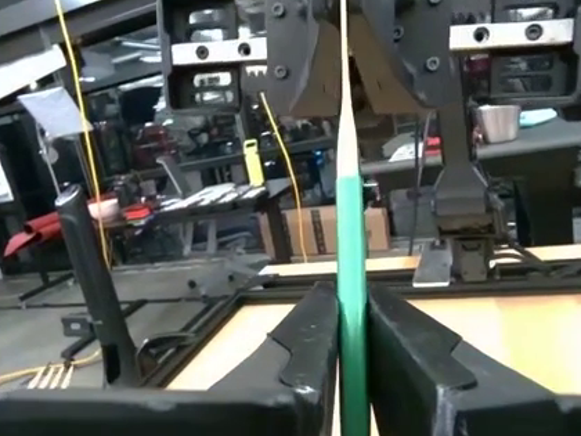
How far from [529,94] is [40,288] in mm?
4398

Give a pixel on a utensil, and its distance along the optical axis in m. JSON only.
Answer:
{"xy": [352, 289], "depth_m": 0.091}

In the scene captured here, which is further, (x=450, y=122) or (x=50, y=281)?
(x=50, y=281)

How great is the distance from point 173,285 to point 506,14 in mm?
3549

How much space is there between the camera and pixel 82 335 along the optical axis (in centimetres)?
294.9

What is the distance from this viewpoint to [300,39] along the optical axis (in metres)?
0.179

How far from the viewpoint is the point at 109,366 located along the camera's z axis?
2296 mm

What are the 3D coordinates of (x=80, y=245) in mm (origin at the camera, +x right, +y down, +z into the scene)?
(-1002, 133, 2138)

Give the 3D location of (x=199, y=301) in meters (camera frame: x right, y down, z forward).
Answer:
(-0.664, 0.609, 3.279)

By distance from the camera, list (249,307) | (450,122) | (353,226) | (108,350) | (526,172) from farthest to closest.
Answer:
(108,350), (526,172), (249,307), (450,122), (353,226)

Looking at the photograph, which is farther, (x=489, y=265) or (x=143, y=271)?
(x=143, y=271)

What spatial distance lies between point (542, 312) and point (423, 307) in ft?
0.475

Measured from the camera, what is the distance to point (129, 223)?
7.792ft

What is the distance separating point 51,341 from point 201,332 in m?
2.892

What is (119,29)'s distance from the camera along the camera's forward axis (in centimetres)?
361.4

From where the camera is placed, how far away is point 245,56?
205 mm

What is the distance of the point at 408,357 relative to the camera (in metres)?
0.067

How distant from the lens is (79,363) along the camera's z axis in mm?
2625
